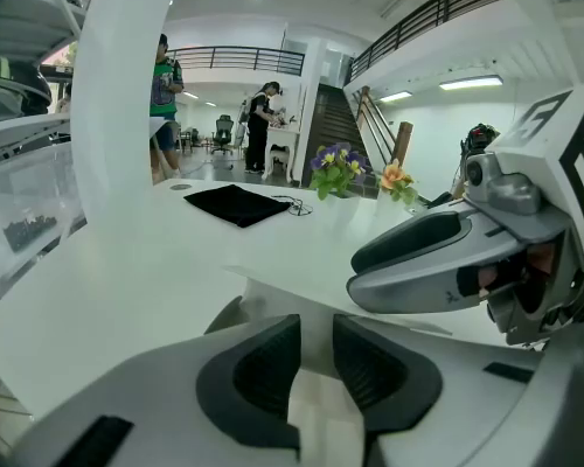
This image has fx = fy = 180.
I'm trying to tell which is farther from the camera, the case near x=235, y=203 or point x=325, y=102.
point x=325, y=102
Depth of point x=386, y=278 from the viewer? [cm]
8.8 centimeters
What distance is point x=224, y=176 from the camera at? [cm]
259.1 centimeters
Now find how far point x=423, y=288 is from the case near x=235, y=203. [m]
0.359 meters
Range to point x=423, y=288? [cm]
7.5 centimeters
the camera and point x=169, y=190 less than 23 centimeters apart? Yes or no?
no
